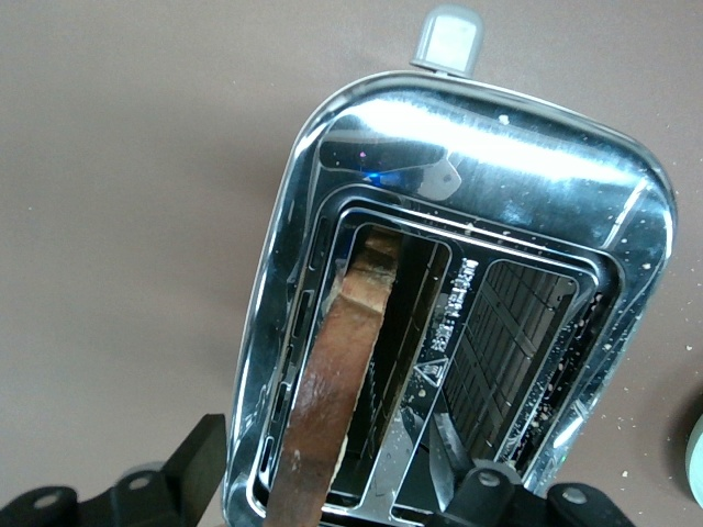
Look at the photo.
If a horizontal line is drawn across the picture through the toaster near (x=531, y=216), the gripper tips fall below it.
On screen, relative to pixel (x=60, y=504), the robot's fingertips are higher.
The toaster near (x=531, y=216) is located 4 inches from the end effector's fingertips.
